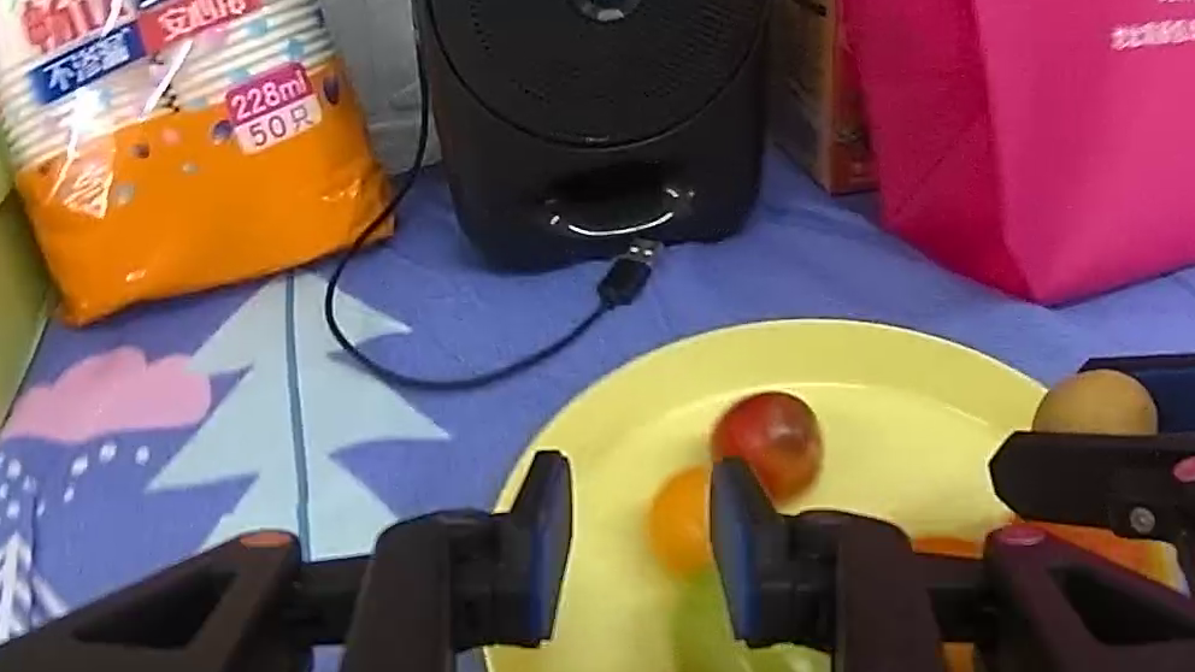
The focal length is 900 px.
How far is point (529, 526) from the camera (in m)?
0.111
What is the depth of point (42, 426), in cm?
26.2
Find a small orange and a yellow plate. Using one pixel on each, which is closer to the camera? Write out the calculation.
Small orange: at (677, 519), depth ≈ 21.4 cm
Yellow plate: at (911, 411), depth ≈ 27.3 cm
Depths: 21.4 < 27.3
Closer: small orange
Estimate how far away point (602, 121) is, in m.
0.314
